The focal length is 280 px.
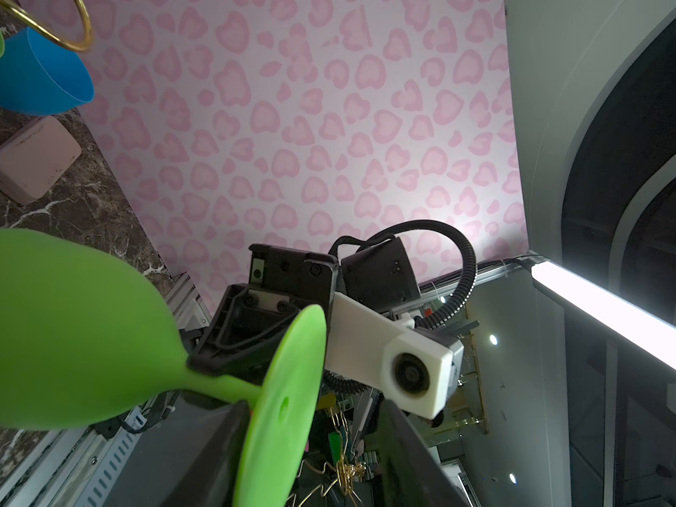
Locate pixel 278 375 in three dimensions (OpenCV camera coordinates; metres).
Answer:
(-0.018, 0.034, 0.083)

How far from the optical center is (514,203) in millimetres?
813

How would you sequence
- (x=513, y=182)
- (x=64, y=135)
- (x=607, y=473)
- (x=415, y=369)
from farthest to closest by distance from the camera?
(x=607, y=473), (x=513, y=182), (x=64, y=135), (x=415, y=369)

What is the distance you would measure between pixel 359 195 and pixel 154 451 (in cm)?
67.2

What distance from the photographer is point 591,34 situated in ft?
5.30

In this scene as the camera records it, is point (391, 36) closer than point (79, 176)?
No

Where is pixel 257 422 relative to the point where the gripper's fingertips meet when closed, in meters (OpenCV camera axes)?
(-0.012, -0.008, -0.019)

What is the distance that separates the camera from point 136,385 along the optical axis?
0.11 m

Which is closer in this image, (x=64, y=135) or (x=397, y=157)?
(x=64, y=135)

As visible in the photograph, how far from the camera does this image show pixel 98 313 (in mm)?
105

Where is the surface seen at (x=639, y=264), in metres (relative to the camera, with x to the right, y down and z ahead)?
(1.780, 0.058, 1.860)

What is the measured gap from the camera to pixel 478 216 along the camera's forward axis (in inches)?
32.03

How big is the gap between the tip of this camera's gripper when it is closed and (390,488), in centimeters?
2.9

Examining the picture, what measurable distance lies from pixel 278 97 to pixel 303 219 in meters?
0.28

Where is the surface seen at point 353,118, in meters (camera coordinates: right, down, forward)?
(0.034, -0.307, 0.697)

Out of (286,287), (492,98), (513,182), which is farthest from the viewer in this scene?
(513,182)

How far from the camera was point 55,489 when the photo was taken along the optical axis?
32.4 cm

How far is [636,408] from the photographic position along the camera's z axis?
7.415ft

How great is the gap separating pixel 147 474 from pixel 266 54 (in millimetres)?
805

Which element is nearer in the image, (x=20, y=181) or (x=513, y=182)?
(x=20, y=181)

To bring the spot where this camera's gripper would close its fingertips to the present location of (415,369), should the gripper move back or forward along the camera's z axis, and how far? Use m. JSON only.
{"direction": "forward", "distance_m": 0.066}

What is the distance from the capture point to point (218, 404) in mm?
114

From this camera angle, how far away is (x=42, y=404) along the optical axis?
0.322ft

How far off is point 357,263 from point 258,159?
540 millimetres

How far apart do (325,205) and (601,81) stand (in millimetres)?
1858

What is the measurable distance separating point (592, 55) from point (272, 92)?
1922 millimetres

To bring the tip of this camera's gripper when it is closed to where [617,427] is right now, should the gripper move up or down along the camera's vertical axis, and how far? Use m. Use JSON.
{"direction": "down", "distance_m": 1.148}
